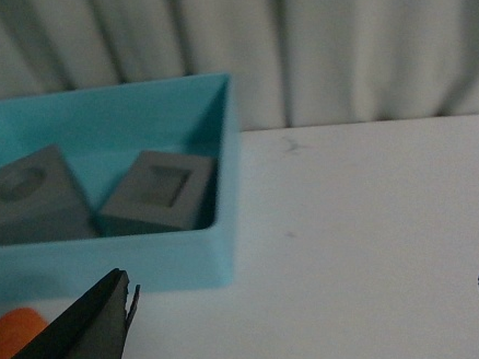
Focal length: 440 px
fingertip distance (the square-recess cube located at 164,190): 0.329 m
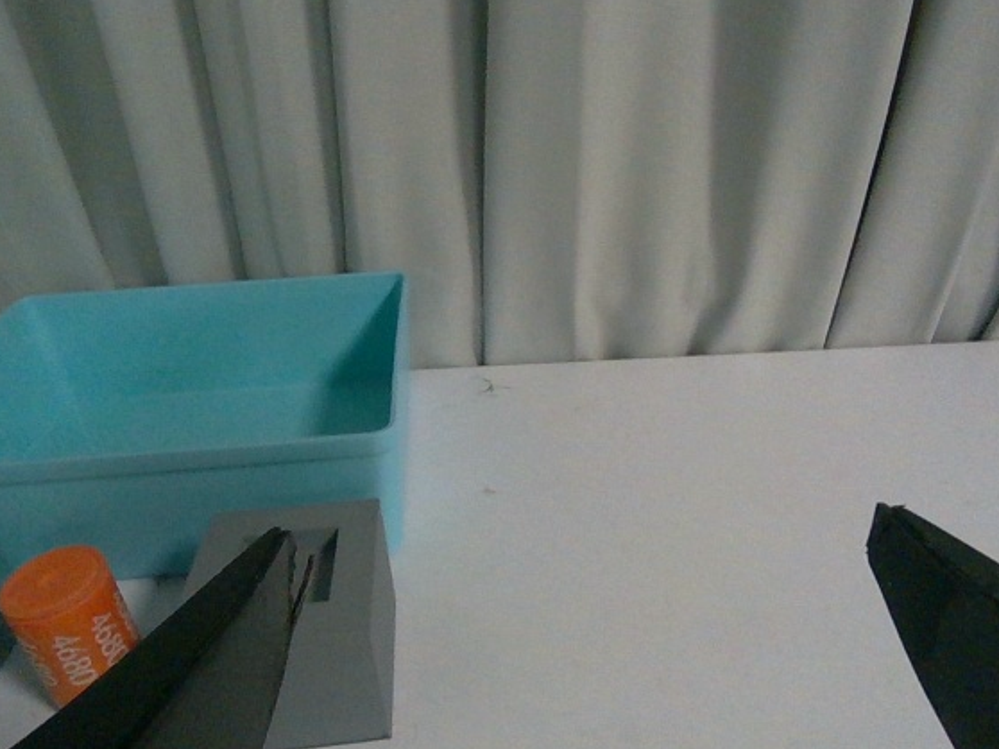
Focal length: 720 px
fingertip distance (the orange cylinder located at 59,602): 0.318 m
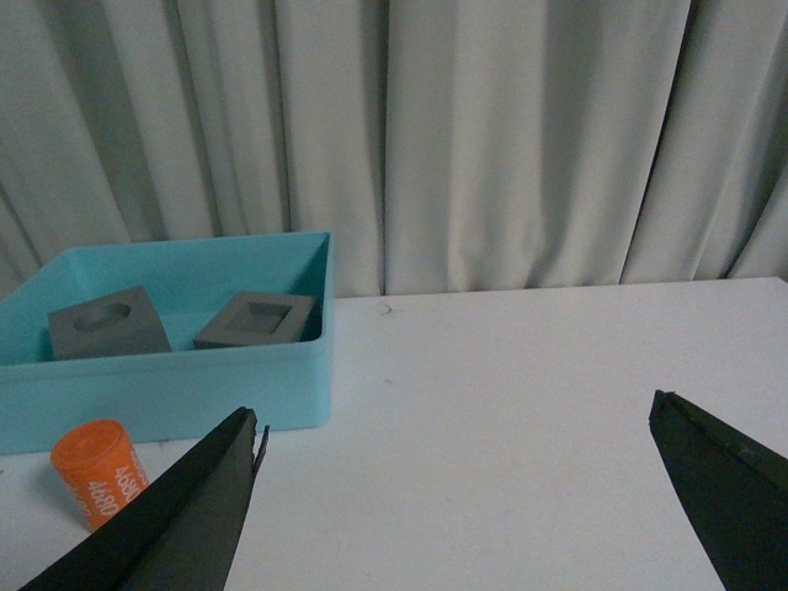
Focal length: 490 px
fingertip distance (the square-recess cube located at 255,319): 0.408 m
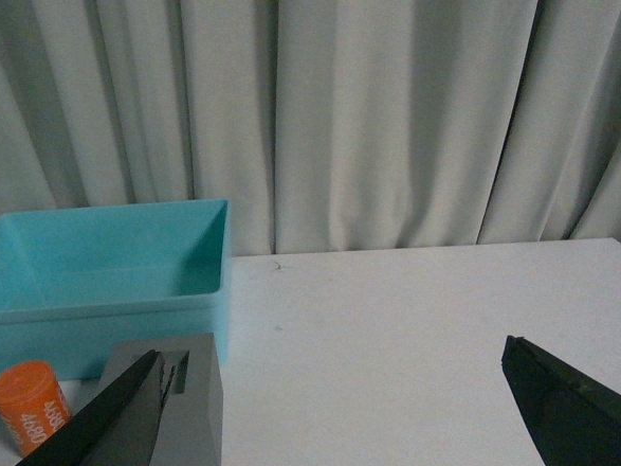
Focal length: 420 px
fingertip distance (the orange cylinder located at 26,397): 0.316 m
